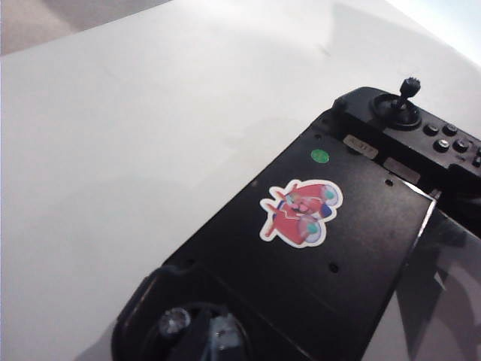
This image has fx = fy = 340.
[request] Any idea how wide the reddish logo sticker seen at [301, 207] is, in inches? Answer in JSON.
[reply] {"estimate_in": 1.4}
